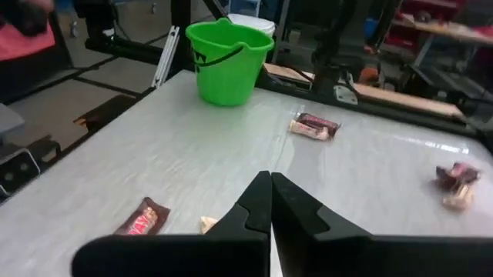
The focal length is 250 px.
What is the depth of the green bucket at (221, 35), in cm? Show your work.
True span: about 17.4 cm
Edge pixels: (206, 100), (234, 24)
Span in pixels = sqrt((234 - 206)^2 + (100 - 24)^2) = 81 px
Distance from the camera = focal length * true span / span in pixels = 250 * 17.4 / 81 = 53.7 cm
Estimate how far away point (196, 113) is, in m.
0.483
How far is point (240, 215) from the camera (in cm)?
6.8
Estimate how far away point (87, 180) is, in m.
0.323
